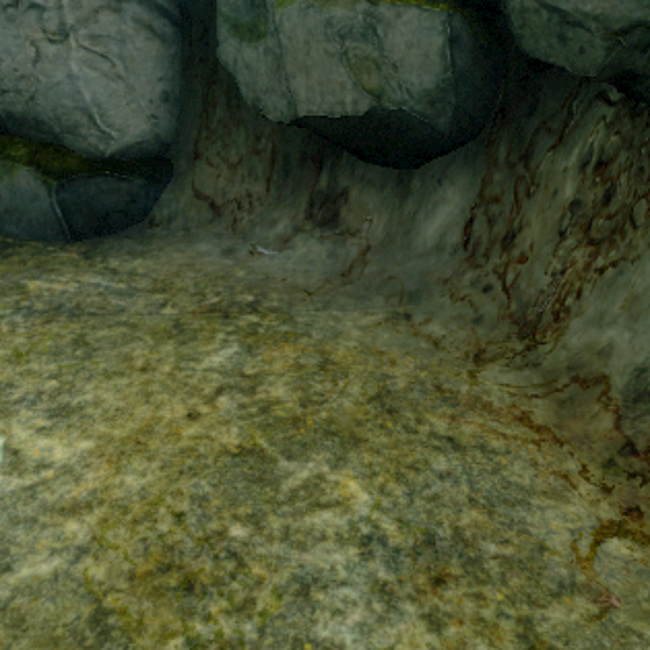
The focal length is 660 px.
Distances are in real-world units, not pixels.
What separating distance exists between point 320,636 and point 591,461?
314 cm

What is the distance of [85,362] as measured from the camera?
7.84 m

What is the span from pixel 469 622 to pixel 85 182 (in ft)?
29.4

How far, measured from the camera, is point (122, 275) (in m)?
9.92

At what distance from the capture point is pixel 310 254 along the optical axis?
10.4 metres

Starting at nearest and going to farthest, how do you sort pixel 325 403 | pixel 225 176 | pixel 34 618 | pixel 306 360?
pixel 34 618 < pixel 325 403 < pixel 306 360 < pixel 225 176

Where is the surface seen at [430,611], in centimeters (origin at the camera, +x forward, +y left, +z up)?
(509, -75, -202)

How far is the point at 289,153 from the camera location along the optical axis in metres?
11.0

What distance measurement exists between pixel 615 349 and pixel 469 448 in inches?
78.6

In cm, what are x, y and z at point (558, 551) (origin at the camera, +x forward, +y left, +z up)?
(558, -185, -176)

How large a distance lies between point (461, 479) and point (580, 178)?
410cm

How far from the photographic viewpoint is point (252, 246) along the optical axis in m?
10.8

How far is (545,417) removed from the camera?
7.04m

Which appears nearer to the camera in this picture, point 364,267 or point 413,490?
point 413,490

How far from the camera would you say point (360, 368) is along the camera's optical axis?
7.83 meters

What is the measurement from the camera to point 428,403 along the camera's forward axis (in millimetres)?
7257

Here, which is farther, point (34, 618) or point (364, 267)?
point (364, 267)

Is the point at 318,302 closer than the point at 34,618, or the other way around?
the point at 34,618

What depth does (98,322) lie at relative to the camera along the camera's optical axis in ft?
28.4

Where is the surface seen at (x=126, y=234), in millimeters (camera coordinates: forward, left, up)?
(11319, 3466, 1639)

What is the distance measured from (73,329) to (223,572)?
441 cm

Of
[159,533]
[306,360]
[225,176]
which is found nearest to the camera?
[159,533]

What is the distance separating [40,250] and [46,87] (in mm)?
2653
